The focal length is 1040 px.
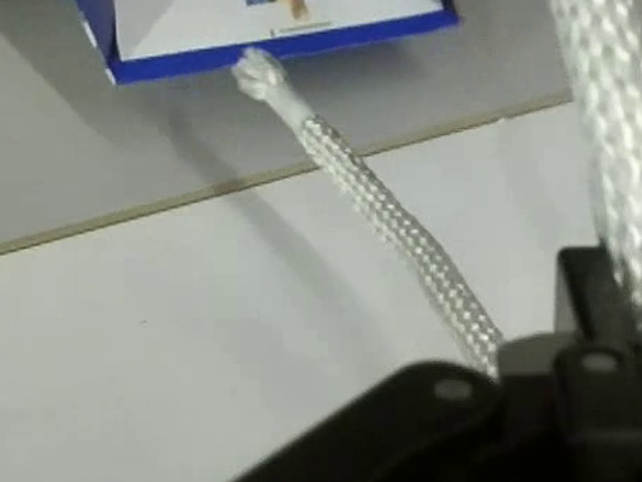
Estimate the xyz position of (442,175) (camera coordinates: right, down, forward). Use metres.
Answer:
(0.061, -0.033, 0.517)

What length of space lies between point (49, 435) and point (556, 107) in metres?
0.288

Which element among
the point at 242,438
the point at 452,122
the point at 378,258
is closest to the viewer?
the point at 242,438

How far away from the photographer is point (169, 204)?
1.779 feet

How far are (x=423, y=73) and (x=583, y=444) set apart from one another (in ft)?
1.579

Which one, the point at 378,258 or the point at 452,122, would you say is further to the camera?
the point at 452,122

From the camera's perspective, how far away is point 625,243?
6.09 inches

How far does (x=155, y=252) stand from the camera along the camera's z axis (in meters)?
0.522

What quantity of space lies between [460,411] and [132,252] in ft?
1.387

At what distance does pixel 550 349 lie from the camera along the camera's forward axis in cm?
13.9

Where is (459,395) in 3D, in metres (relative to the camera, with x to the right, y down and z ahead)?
(0.016, 0.018, 0.119)

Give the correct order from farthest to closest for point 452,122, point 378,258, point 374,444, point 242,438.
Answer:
point 452,122
point 378,258
point 242,438
point 374,444

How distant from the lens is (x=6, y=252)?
0.546 meters

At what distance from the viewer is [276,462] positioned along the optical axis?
11.0 cm

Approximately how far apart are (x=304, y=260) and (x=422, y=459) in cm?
38.8

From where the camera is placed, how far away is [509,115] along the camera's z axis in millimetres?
535

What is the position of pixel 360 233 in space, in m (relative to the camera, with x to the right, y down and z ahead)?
(0.019, -0.004, 0.501)

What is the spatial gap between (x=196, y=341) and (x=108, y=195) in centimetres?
11.7

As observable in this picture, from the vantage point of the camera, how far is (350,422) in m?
0.116

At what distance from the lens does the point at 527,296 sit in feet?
1.487

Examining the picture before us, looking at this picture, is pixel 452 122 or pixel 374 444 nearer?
pixel 374 444

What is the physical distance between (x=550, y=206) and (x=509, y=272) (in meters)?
0.044
